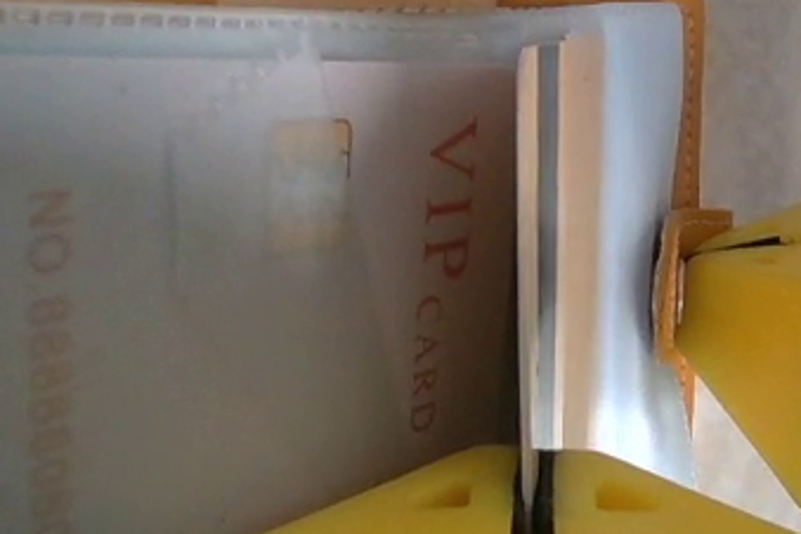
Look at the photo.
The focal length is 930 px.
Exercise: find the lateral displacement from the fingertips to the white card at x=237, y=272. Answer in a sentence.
The lateral offset of the white card at x=237, y=272 from the gripper fingertips is 2.4 cm left.
